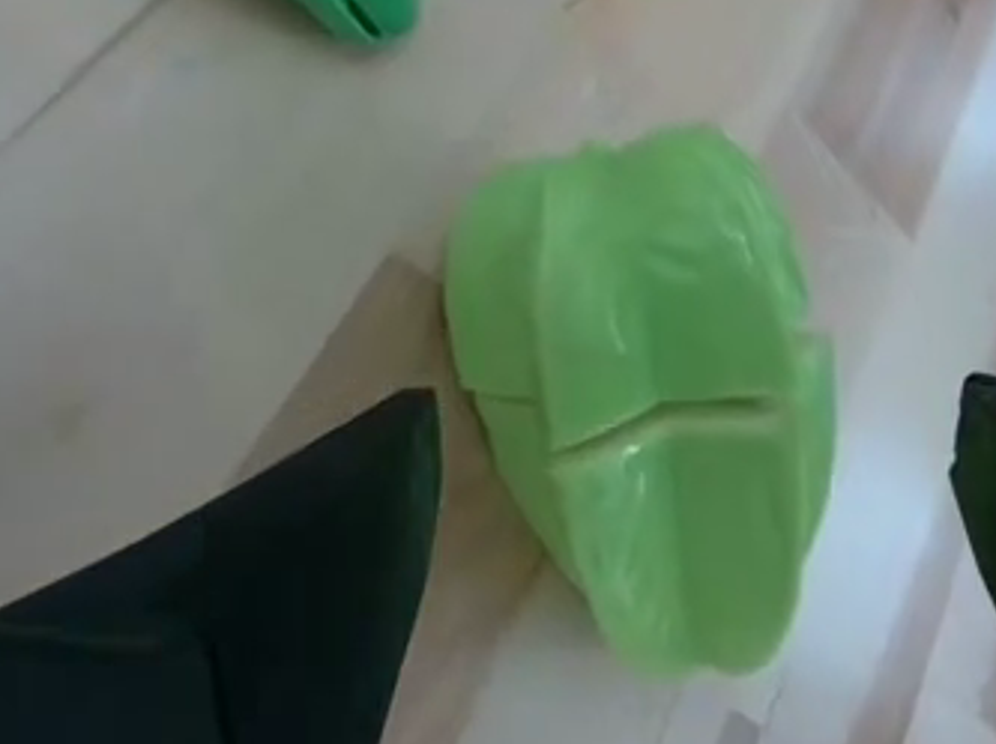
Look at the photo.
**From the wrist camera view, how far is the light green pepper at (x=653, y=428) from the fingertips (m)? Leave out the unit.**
0.006

